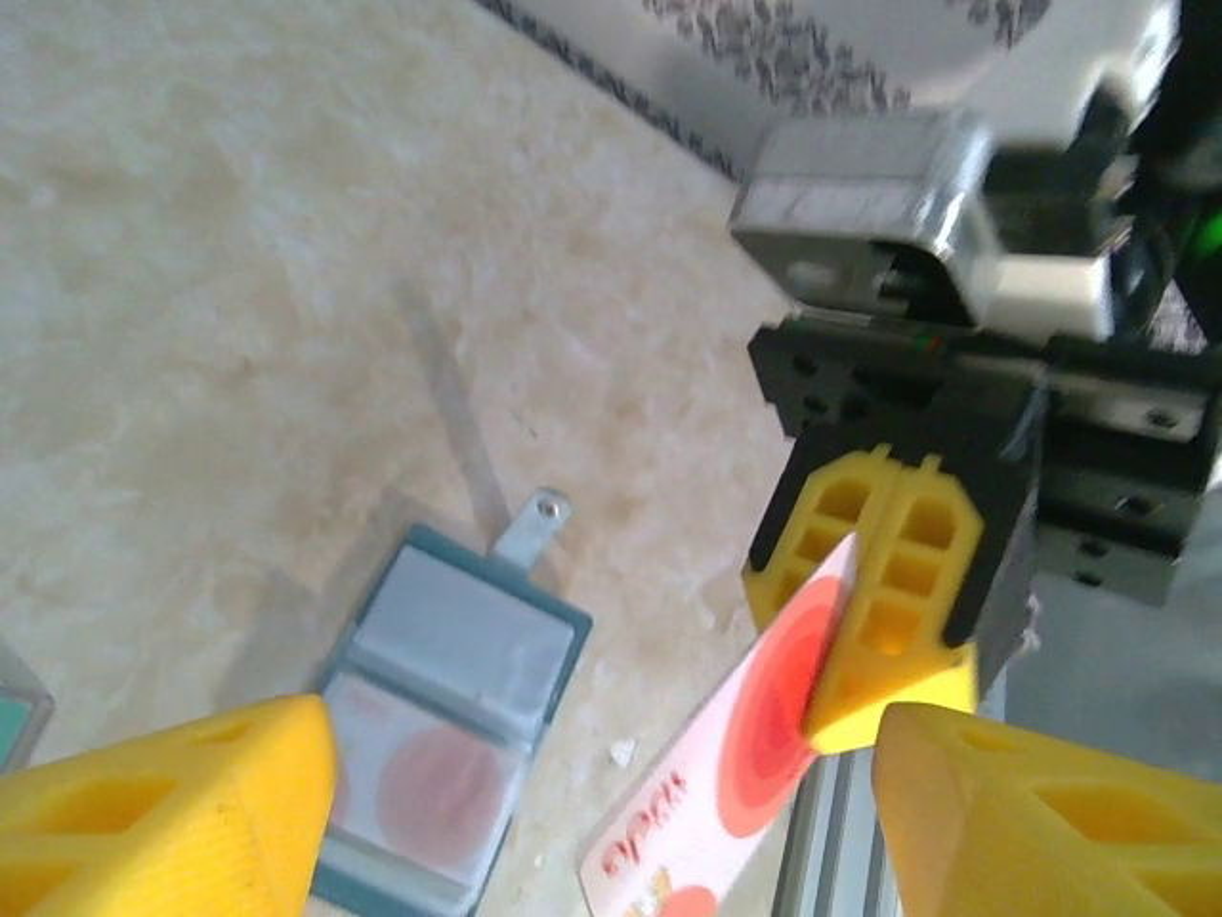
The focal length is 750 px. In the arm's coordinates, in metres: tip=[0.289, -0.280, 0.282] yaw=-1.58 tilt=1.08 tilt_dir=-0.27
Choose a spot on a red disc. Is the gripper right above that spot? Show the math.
Red disc: at (430, 788)
Going straight down, the gripper lands at: (322, 872)
Gap right in the image ≈ 0.037 m
Gap up in the image ≈ 0.032 m
Image right, in the arm's axes = (cos(yaw), sin(yaw)) = (cos(-1.58), sin(-1.58)) = (-0.009, -1.000)
Image up, in the arm's axes = (-sin(yaw), cos(yaw)) = (1.000, -0.009)
Move = gap right × image right + gap up × image up = 0.037 × (-0.009, -1.000) + 0.032 × (1.000, -0.009) = (0.032, -0.037) m
New position = tip + move = (0.289, -0.280) + (0.032, -0.037) = (0.321, -0.317) m
Length of the move = √(0.032² + (-0.037)²) = 0.049 m
Lined up (within 0.02 m)? 0.049 ≥ 0.02, so no
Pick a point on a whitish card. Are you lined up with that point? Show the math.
Whitish card: at (468, 642)
Going straight down, the gripper lands at: (322, 872)
Gap right in the image ≈ 0.047 m
Gap up in the image ≈ 0.096 m
Image right, in the arm's axes = (cos(yaw), sin(yaw)) = (cos(-1.58), sin(-1.58)) = (-0.009, -1.000)
Image up, in the arm's axes = (-sin(yaw), cos(yaw)) = (1.000, -0.009)
Move = gap right × image right + gap up × image up = 0.047 × (-0.009, -1.000) + 0.096 × (1.000, -0.009) = (0.096, -0.048) m
New position = tip + move = (0.289, -0.280) + (0.096, -0.048) = (0.385, -0.328) m
Length of the move = √(0.096² + (-0.048)²) = 0.107 m
Lined up (within 0.02 m)? 0.107 ≥ 0.02, so no
